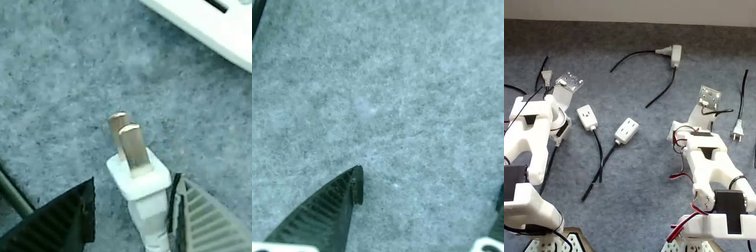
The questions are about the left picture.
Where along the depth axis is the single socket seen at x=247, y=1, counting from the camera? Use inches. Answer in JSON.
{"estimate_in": 3.7}
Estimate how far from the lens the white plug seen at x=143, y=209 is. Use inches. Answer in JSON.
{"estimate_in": 4.7}
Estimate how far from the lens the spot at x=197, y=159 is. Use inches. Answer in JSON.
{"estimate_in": 5.0}
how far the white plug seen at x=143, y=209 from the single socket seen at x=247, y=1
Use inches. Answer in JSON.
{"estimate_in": 2.5}
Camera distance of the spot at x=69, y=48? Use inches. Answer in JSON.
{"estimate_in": 4.7}
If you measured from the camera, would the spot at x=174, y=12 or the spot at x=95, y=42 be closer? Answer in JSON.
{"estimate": "spot at x=174, y=12"}
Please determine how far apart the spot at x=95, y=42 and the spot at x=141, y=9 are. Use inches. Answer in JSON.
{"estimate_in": 0.7}
